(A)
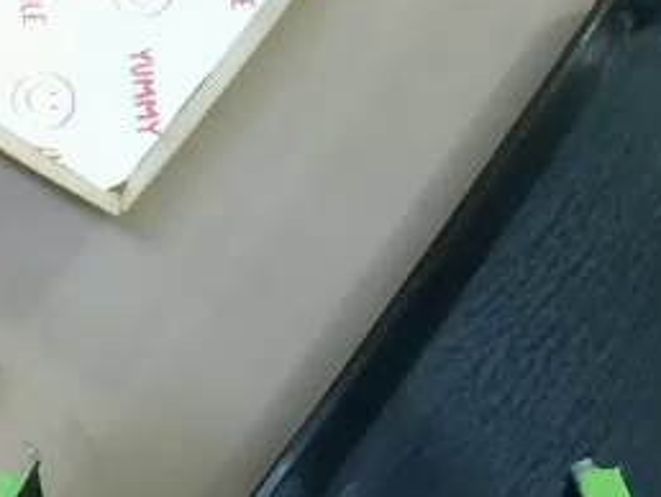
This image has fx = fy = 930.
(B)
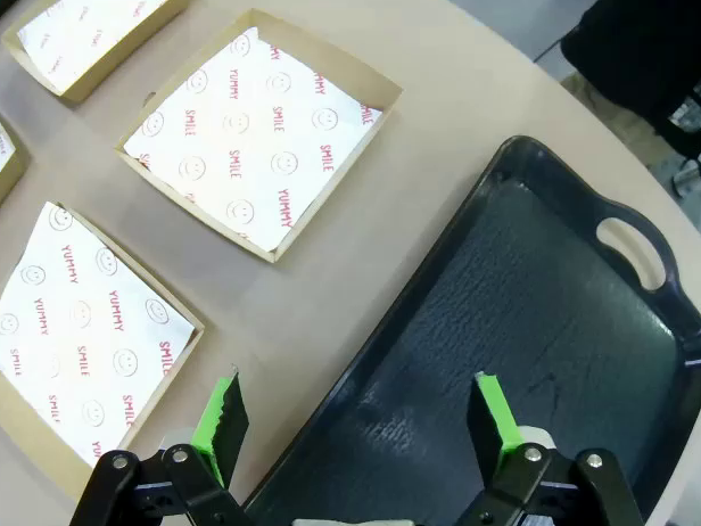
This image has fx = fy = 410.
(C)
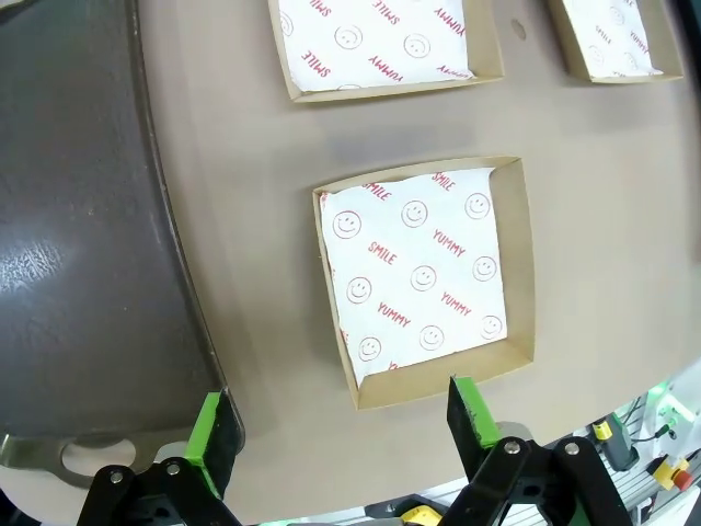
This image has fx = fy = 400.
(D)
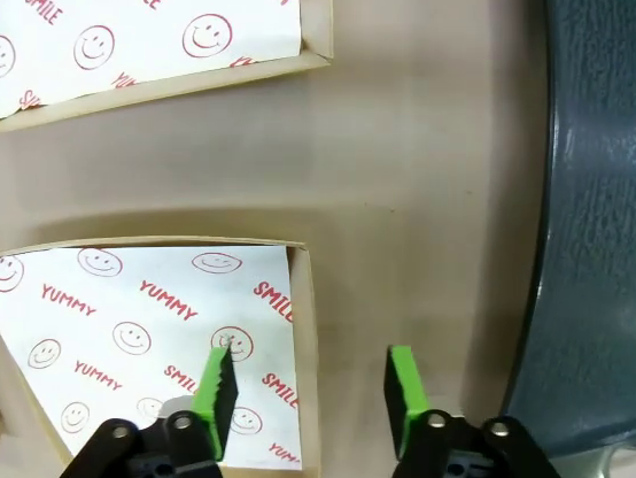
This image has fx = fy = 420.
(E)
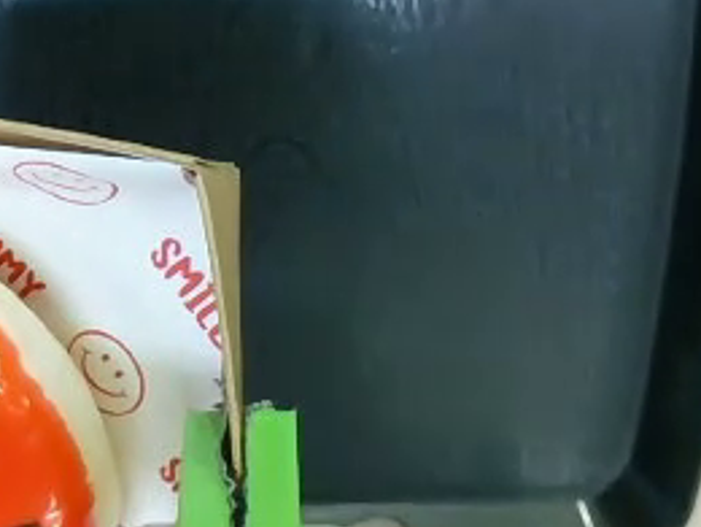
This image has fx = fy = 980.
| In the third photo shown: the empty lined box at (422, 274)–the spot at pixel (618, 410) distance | 19 inches |
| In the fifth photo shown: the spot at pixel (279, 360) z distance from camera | 13 inches |
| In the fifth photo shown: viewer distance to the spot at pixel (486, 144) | 12 inches |
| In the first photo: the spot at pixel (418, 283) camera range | 9 inches |
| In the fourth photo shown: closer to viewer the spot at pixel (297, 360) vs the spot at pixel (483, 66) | the spot at pixel (483, 66) |
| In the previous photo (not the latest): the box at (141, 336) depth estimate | 7 inches |
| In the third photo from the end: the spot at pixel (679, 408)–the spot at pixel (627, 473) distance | 7 inches |
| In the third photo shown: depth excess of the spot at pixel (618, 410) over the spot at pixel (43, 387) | 9 inches |
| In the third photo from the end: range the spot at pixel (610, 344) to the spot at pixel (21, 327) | 20 inches |
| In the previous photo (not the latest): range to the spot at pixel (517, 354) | 6 inches |
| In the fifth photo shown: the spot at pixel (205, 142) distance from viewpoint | 12 inches |
